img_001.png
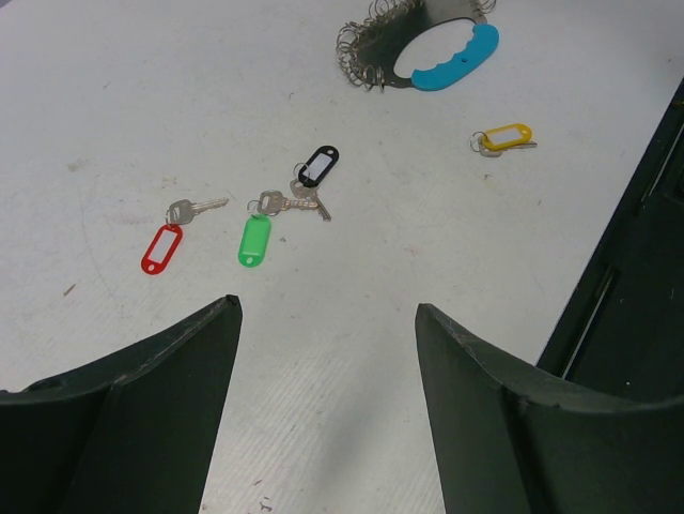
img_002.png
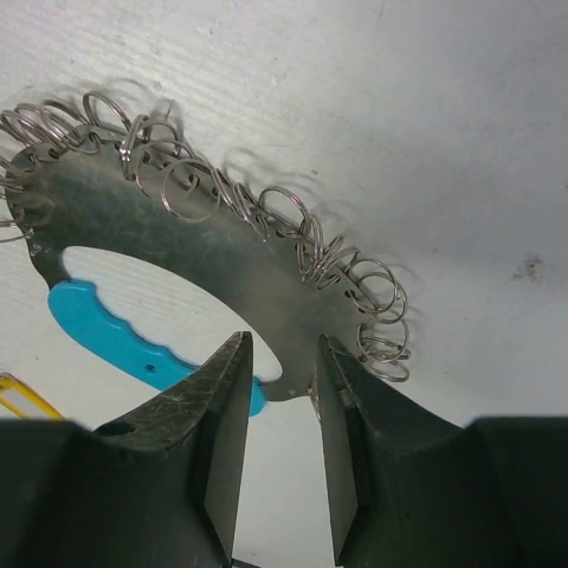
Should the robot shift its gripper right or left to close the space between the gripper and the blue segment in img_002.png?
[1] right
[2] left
2

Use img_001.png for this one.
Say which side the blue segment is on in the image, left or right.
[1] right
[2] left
1

